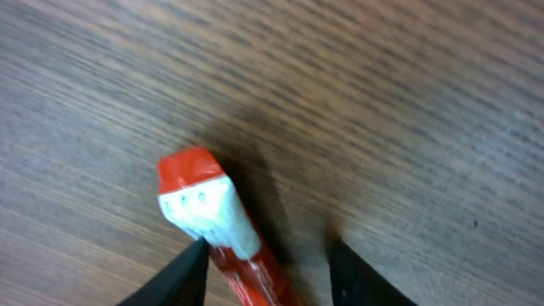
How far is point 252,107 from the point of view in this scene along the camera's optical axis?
78mm

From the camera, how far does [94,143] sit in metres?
0.090

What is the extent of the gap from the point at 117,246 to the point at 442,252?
0.120m

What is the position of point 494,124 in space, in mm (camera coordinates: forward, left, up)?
(72, -59, 7)

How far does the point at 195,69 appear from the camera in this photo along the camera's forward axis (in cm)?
7.6

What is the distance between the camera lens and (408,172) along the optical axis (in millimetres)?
80

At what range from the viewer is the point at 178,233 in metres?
0.102

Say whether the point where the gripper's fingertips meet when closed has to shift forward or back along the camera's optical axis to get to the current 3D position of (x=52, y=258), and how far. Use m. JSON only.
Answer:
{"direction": "forward", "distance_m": 0.023}

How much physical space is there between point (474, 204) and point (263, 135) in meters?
0.067

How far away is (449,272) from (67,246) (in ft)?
0.482

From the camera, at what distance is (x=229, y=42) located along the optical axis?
72 millimetres

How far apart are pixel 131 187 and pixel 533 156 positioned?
122 mm

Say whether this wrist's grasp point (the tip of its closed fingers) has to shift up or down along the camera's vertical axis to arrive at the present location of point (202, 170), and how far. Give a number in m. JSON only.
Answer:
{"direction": "up", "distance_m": 0.030}

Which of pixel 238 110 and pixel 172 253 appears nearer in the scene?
pixel 238 110

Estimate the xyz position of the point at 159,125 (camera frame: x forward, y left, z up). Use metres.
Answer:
(0.084, 0.034, 0.008)

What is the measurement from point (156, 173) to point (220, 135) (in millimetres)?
28

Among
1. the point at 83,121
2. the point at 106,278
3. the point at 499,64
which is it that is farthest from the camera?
the point at 106,278

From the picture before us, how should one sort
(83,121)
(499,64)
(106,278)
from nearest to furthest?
(499,64)
(83,121)
(106,278)

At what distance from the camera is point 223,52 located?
7.3 cm

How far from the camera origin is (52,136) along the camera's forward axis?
0.299 feet

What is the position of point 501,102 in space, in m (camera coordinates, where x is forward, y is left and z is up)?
(0.069, -0.059, 0.013)

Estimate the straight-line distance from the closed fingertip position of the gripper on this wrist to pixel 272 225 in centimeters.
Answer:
1.0

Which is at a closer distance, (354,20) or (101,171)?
(354,20)

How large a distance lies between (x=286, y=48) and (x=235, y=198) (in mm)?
42

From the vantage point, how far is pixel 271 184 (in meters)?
0.088

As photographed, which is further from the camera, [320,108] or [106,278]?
[106,278]

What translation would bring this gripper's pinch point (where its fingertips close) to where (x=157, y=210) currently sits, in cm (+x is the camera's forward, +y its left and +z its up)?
(0.4, 4.0, 1.4)
